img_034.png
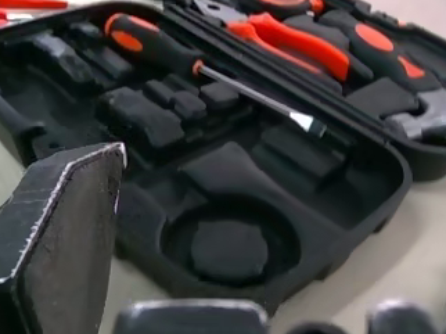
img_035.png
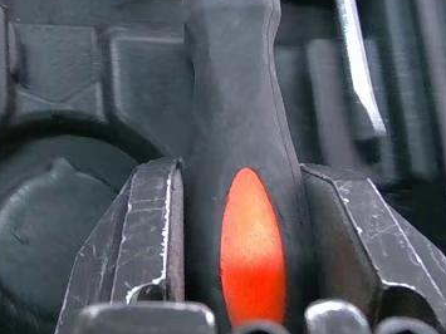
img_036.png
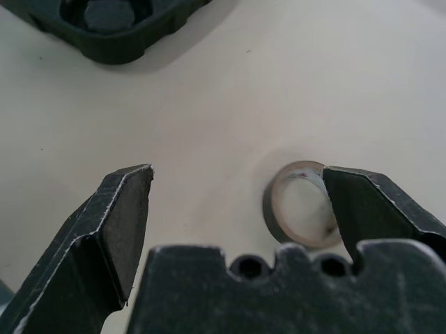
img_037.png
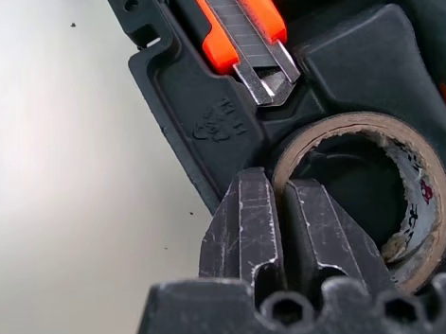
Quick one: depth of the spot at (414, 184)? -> 3.8 inches
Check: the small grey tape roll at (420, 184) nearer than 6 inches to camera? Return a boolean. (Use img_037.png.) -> True
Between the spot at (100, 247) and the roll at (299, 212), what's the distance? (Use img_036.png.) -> 5.0 inches
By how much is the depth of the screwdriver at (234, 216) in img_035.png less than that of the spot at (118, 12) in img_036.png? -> 3.9 inches
